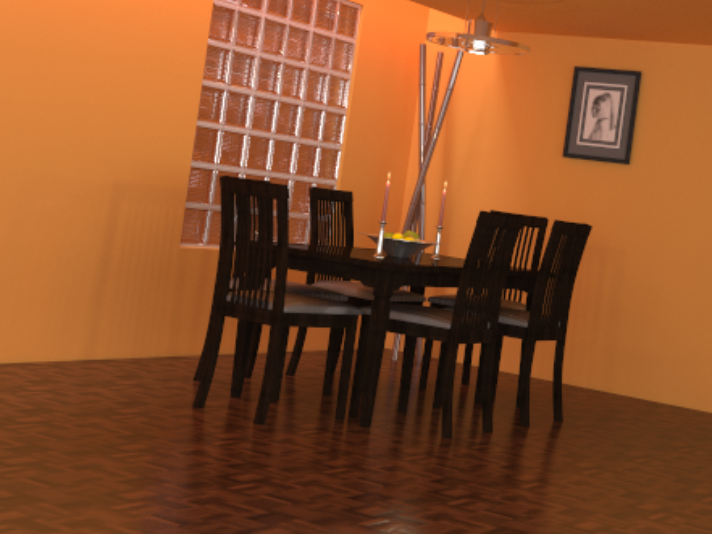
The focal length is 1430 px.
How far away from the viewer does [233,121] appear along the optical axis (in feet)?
21.0

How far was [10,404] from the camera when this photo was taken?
4707 millimetres

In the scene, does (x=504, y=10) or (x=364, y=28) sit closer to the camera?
(x=504, y=10)

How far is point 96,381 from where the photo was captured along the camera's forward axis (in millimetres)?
5361

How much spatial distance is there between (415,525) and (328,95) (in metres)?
3.60

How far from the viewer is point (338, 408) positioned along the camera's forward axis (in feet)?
16.9

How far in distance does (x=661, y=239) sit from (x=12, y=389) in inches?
125

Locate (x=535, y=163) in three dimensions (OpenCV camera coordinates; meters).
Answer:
(0.90, -0.52, 7.13)

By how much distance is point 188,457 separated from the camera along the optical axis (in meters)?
4.19

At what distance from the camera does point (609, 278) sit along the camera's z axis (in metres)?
6.88

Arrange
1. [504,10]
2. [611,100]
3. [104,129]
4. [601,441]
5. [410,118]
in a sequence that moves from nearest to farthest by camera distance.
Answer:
1. [601,441]
2. [104,129]
3. [504,10]
4. [611,100]
5. [410,118]

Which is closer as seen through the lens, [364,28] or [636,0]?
[636,0]

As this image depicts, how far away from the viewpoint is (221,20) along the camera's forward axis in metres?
6.25

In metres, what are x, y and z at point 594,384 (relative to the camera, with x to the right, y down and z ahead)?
(1.16, 0.57, 6.91)

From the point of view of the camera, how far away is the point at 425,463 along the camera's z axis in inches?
177

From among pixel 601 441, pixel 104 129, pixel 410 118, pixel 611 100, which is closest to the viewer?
pixel 601 441

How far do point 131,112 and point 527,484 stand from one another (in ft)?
8.01

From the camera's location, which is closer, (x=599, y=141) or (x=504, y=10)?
(x=504, y=10)

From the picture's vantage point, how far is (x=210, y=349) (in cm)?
505

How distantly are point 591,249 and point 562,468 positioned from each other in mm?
2420

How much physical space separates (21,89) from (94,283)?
2.84ft

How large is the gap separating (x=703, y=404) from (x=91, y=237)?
287cm

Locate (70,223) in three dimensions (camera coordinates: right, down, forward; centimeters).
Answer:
(-109, -17, 569)
